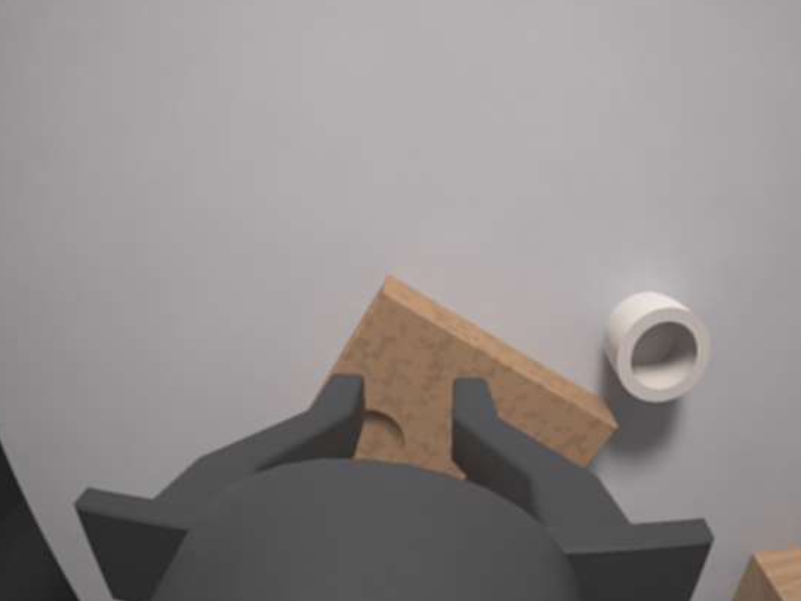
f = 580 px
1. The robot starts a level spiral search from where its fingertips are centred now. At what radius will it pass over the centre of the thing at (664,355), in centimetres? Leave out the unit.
8
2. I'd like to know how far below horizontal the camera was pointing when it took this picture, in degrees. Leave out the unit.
73
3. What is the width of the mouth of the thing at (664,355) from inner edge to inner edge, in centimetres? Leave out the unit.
2
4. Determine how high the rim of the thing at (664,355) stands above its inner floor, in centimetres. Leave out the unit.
2
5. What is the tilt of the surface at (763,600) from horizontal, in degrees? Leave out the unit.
90
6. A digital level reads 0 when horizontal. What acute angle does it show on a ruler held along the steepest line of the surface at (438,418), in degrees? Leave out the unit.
0
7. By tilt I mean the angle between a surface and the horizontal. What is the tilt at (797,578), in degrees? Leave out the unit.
90
